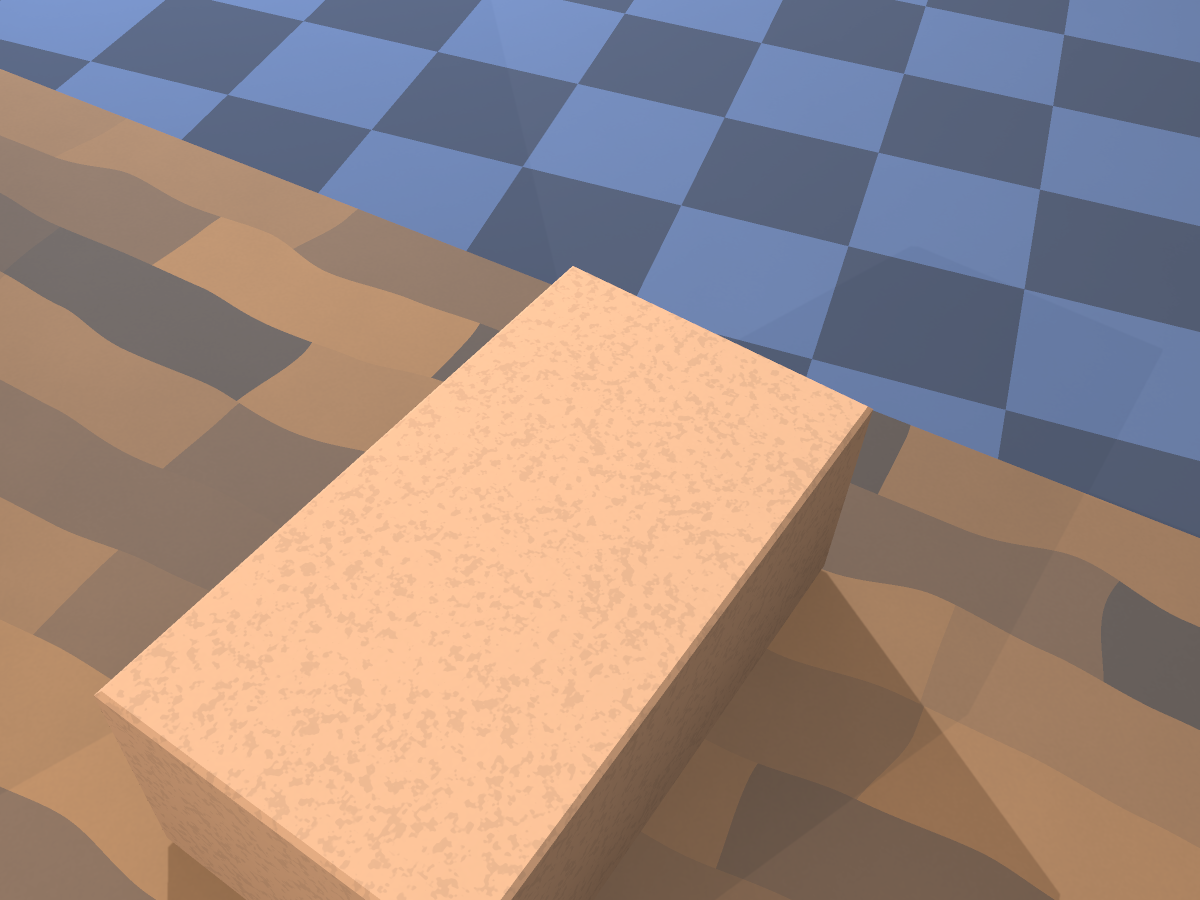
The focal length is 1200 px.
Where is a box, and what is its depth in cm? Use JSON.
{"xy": [497, 617], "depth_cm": 16.2}
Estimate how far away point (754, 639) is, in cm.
19.7
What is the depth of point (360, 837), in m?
0.14
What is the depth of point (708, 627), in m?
0.16
